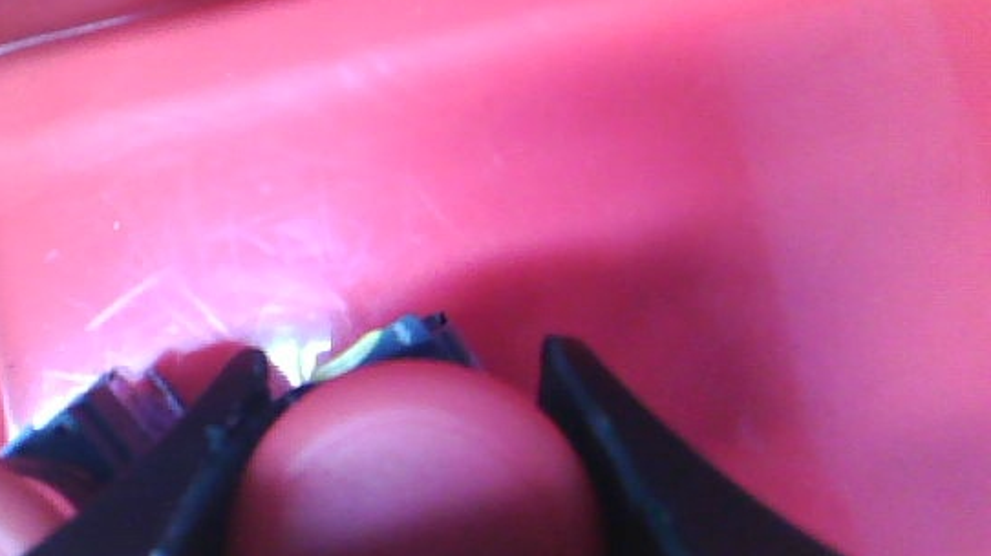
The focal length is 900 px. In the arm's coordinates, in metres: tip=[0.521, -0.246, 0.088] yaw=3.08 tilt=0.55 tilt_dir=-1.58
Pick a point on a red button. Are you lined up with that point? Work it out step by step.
Red button: pixel (417, 502)
Spot straight below the gripper: (423, 416)
Error right in the picture ≈ 0.000 m
Error up in the picture ≈ -0.004 m
Picture right, in the arm's axes = (cos(yaw), sin(yaw)) = (cos(3.08), sin(3.08)) = (-0.998, 0.062)
Picture up, in the arm's axes = (-sin(yaw), cos(yaw)) = (-0.062, -0.998)
Move = error right * picture right + error up * picture up = 0.000 * (-0.998, 0.062) + (-0.004) * (-0.062, -0.998) = (0.000, 0.004) m
New position = tip + move = (0.521, -0.246) + (0.000, 0.004) = (0.521, -0.242) m
Length of the move = sqrt(0.000^2 + 0.004^2) = 0.004 m
Lined up (within 0.02 m)? 0.004 < 0.02, so yes
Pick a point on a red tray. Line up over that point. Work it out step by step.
Red tray: pixel (553, 97)
Spot straight below the gripper: (423, 416)
Error right in the picture ≈ 0.026 m
Error up in the picture ≈ 0.057 m
Picture right, in the arm's axes = (cos(yaw), sin(yaw)) = (cos(3.08), sin(3.08)) = (-0.998, 0.062)
Picture up, in the arm's axes = (-sin(yaw), cos(yaw)) = (-0.062, -0.998)
Move = error right * picture right + error up * picture up = 0.026 * (-0.998, 0.062) + 0.057 * (-0.062, -0.998) = (-0.029, -0.055) m
New position = tip + move = (0.521, -0.246) + (-0.029, -0.055) = (0.492, -0.301) m
Length of the move = sqrt((-0.029)^2 + (-0.055)^2) = 0.062 m
Lined up before the move (within 0.02 m)? 0.062 >= 0.02, so no
